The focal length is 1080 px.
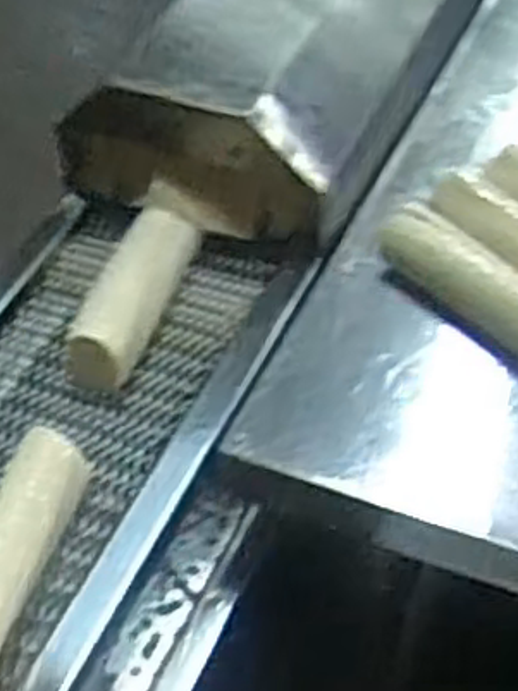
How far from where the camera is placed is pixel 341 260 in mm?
799

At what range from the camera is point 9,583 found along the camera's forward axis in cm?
112.1

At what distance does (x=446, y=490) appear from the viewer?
1.490 metres

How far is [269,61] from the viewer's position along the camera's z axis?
35.71 inches

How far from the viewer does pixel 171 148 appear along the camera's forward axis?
805mm

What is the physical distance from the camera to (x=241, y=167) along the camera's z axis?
2.658 feet

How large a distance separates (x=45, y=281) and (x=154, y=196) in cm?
23.7

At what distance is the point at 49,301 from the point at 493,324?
45.7 cm

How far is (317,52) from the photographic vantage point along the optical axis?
0.850m

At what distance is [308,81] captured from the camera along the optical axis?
82.3 centimetres

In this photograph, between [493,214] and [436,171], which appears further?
[436,171]

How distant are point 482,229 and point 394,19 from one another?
10.38 inches

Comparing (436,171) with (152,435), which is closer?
(436,171)

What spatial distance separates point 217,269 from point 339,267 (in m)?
0.098

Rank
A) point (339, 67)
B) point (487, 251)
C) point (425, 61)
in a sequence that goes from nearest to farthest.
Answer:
point (487, 251) < point (339, 67) < point (425, 61)

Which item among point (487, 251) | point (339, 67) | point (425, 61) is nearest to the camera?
point (487, 251)

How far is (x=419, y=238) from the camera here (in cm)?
76.0

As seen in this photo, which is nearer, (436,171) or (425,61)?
(436,171)

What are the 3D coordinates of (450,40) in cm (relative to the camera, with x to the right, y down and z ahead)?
(17.1, -26.8, 98.9)

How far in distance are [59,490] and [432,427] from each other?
0.561 m

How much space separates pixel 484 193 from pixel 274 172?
15.3 centimetres

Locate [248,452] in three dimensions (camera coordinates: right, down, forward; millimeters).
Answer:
(-11, 118, 1174)

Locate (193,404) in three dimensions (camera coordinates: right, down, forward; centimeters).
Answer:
(-6.5, 6.1, 108.7)
